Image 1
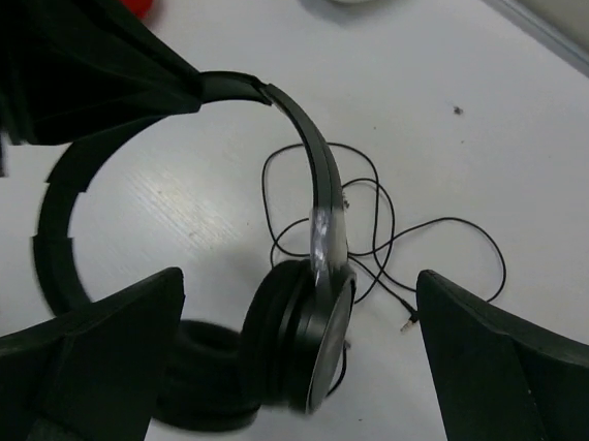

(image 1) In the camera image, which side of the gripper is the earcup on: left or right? Left.
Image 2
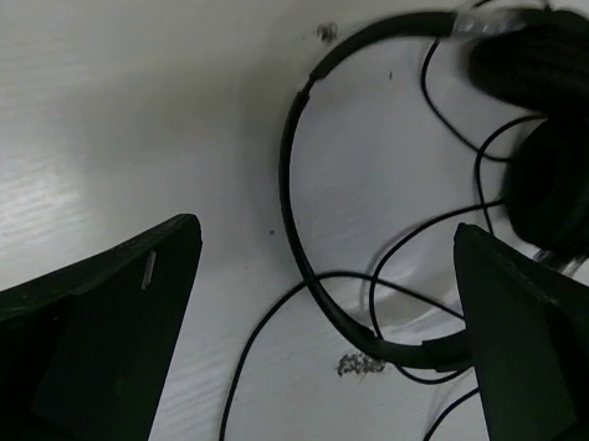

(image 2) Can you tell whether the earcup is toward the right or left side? Right.
